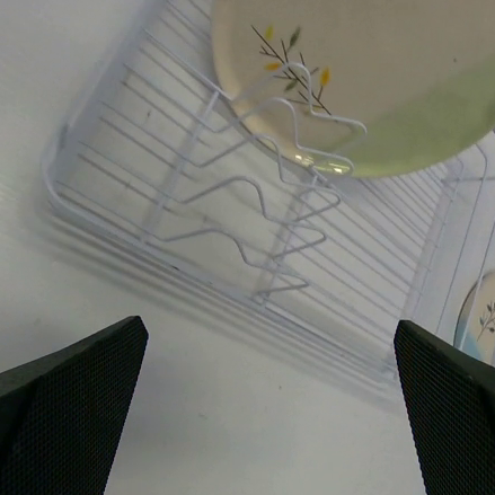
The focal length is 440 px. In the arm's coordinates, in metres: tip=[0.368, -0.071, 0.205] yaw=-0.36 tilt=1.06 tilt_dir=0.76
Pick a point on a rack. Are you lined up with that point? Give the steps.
Rack: at (155, 168)
Where the gripper would land, going straight down: (104, 302)
Error right in the picture ≈ 0.032 m
Error up in the picture ≈ 0.097 m
Picture right, in the arm's axes = (cos(yaw), sin(yaw)) = (cos(-0.36), sin(-0.36)) = (0.936, -0.352)
Picture up, in the arm's axes = (-sin(yaw), cos(yaw)) = (0.352, 0.936)
Move = error right * picture right + error up * picture up = 0.032 * (0.936, -0.352) + 0.097 * (0.352, 0.936) = (0.064, 0.080) m
Target = tip + move = (0.368, -0.071) + (0.064, 0.080) = (0.432, 0.009) m
Distance to move = sqrt(0.064^2 + 0.080^2) = 0.102 m
Lined up (within 0.02 m)? 0.102 >= 0.02, so no
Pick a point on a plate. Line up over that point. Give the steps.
Plate: at (430, 72)
Where the gripper would land, going straight down: (104, 302)
Error right in the picture ≈ 0.167 m
Error up in the picture ≈ 0.158 m
Picture right, in the arm's axes = (cos(yaw), sin(yaw)) = (cos(-0.36), sin(-0.36)) = (0.936, -0.352)
Picture up, in the arm's axes = (-sin(yaw), cos(yaw)) = (0.352, 0.936)
Move = error right * picture right + error up * picture up = 0.167 * (0.936, -0.352) + 0.158 * (0.352, 0.936) = (0.212, 0.089) m
Target = tip + move = (0.368, -0.071) + (0.212, 0.089) = (0.580, 0.018) m
Distance to move = sqrt(0.212^2 + 0.089^2) = 0.230 m
Already lined up (within 0.02 m)? 0.230 >= 0.02, so no
